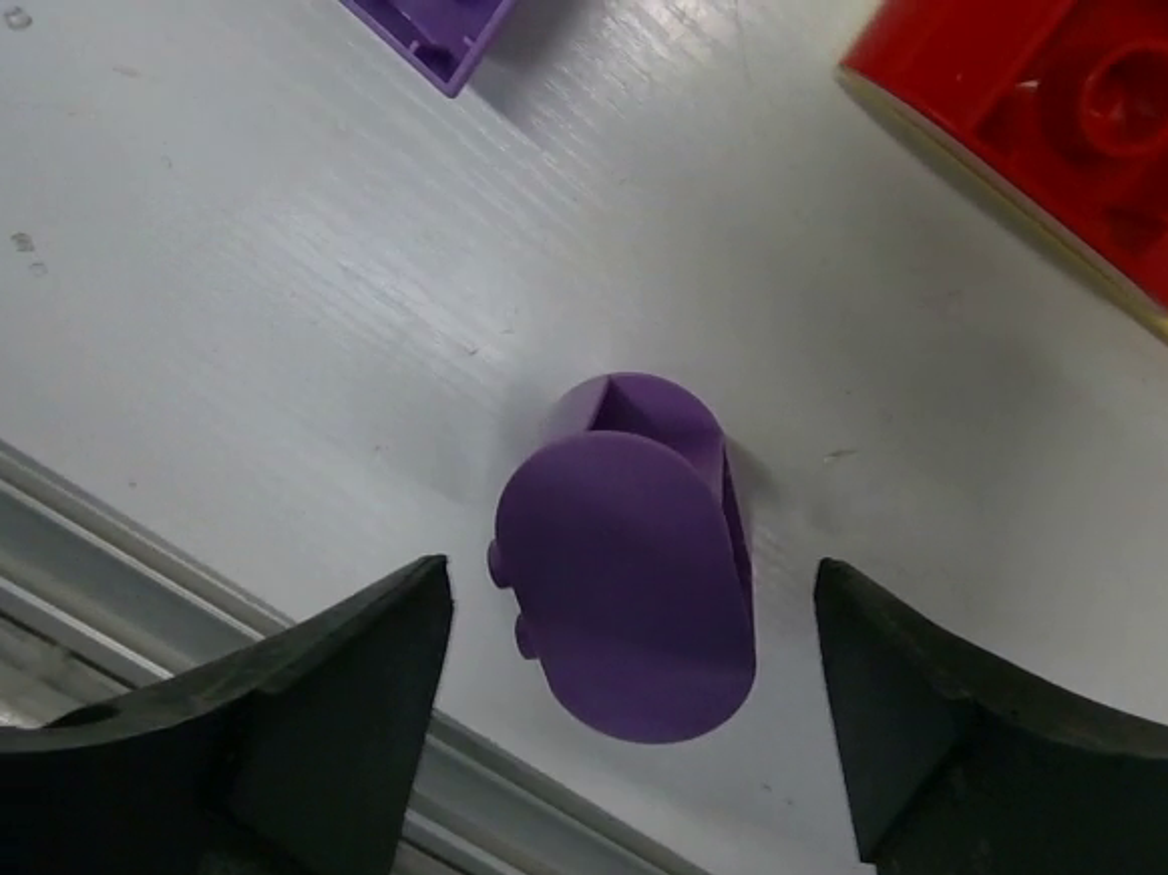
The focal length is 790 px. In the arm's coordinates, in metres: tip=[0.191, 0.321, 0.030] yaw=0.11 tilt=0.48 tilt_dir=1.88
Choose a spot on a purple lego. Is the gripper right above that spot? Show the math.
Purple lego: at (618, 548)
Where the gripper would land: (630, 578)
Offset right in the image ≈ 0.001 m
Offset up in the image ≈ 0.015 m
Image right, in the arm's axes = (cos(yaw), sin(yaw)) = (cos(0.11), sin(0.11)) = (0.994, 0.110)
Image up, in the arm's axes = (-sin(yaw), cos(yaw)) = (-0.110, 0.994)
Move = offset right × image right + offset up × image up = 0.001 × (0.994, 0.110) + 0.015 × (-0.110, 0.994) = (-0.001, 0.015) m
Target = tip + move = (0.191, 0.321) + (-0.001, 0.015) = (0.190, 0.336) m
Distance to move = √((-0.001)² + 0.015²) = 0.015 m
Lined up (within 0.02 m)? 0.015 < 0.02, so yes
